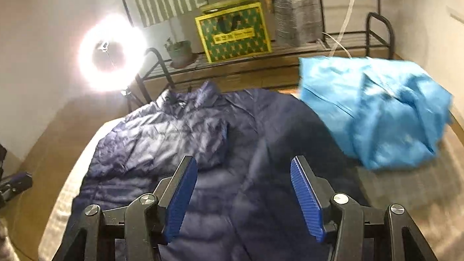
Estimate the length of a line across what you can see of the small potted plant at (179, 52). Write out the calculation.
Real size: about 14.6 cm
Edges: (168, 55), (192, 49)
Size in pixels = sqrt((192 - 168)^2 + (55 - 49)^2) = 25 px
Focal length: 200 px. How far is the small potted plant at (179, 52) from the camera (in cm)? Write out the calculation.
Depth = focal length * real size / size in pixels = 200 * 14.6 / 25 = 116.8 cm
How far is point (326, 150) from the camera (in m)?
0.302
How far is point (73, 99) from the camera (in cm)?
209.1
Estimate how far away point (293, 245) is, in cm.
23.9
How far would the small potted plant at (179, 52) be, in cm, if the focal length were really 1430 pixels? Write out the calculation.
Depth = focal length * real size / size in pixels = 1430 * 14.6 / 25 = 835.1 cm
